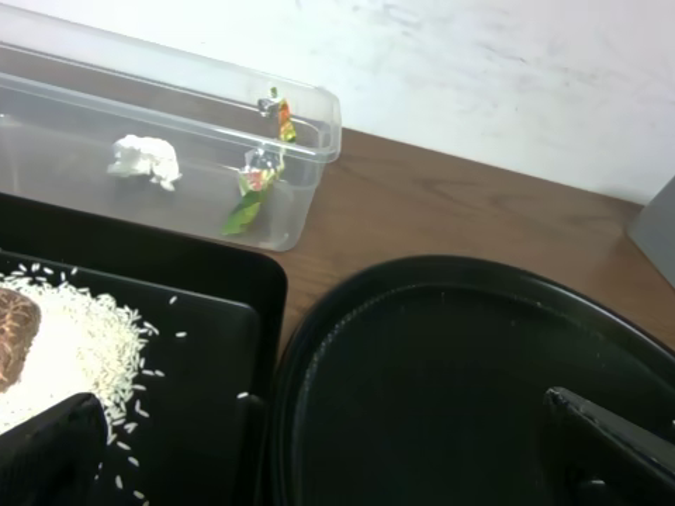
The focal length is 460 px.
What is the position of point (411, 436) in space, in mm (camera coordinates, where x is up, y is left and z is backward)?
(-109, -44, -273)

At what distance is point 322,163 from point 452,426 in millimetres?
191

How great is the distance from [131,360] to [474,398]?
0.719 feet

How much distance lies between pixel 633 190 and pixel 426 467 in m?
0.595

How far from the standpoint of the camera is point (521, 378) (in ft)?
1.098

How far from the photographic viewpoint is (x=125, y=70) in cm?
39.9

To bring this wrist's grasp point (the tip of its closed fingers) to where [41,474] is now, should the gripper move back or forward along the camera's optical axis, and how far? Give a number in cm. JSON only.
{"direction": "back", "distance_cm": 2.2}

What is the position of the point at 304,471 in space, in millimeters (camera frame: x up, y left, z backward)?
(-114, 17, -237)

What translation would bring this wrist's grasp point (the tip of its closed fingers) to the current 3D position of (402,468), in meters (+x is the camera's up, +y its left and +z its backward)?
(-0.087, -0.041, -0.160)

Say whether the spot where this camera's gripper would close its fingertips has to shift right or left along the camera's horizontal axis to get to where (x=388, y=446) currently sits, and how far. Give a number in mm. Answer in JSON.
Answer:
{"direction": "right", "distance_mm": 34}

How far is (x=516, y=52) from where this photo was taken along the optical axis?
0.552 metres

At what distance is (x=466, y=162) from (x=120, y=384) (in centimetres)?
51.9

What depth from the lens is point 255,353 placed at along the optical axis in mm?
287

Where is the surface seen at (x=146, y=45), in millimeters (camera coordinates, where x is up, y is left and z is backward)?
(182, 167, -392)

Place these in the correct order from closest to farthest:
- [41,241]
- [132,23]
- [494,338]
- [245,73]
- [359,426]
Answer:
[359,426], [41,241], [494,338], [245,73], [132,23]

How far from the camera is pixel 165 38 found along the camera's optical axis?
0.535 metres

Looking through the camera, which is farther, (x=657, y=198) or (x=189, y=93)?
(x=657, y=198)

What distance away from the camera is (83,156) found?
0.314 metres

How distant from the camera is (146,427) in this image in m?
0.231

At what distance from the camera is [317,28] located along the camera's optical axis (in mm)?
534

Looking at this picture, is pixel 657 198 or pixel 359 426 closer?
pixel 359 426

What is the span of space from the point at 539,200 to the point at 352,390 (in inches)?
16.81

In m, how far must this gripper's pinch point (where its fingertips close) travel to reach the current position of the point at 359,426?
0.186

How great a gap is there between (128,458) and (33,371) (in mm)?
70

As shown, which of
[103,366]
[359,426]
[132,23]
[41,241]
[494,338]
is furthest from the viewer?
[132,23]

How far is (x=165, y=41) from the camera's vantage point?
53.5 centimetres
